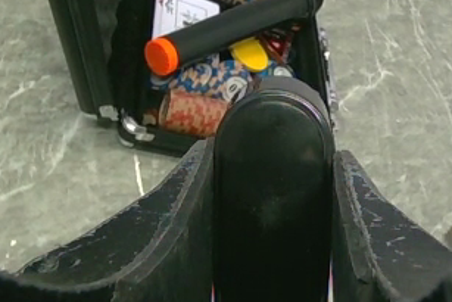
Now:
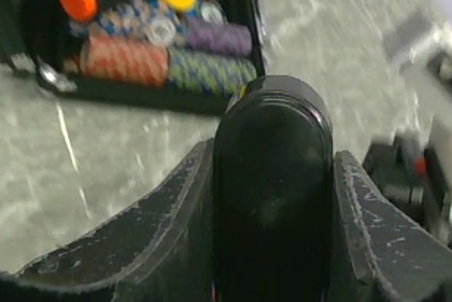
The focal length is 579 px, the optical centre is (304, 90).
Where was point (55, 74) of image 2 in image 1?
[135, 125]
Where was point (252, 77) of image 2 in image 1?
hidden
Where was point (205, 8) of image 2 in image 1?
[277, 70]
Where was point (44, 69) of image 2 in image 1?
[126, 121]
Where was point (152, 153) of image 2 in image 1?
hidden
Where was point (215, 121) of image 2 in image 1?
hidden
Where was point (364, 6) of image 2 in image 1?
[431, 76]
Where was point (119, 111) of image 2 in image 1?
hidden
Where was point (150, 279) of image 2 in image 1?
on the gripper
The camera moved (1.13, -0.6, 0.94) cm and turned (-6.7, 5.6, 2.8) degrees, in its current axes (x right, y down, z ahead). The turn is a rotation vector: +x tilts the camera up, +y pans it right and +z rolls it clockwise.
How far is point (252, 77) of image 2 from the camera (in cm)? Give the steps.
In image 1: hidden, so can't triangulate
Depth: about 54.6 cm
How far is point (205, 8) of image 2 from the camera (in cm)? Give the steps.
In image 1: (277, 70)
Lens distortion: small
Without the rotation = (277, 70) rotated by (6.7, -5.6, -2.8) degrees = (217, 4)
Parallax in x = 217 - 205 = 12 px
Pixels from centre = 217 - 304 = -87 px
Depth = (focal length * move right - pixels from centre * move ahead) / parallax = (579 * 1.13 - (-87) * 0.94) / 12 = (654.27 - (-81.78)) / 12 = 736.05 / 12 = 61.3 cm
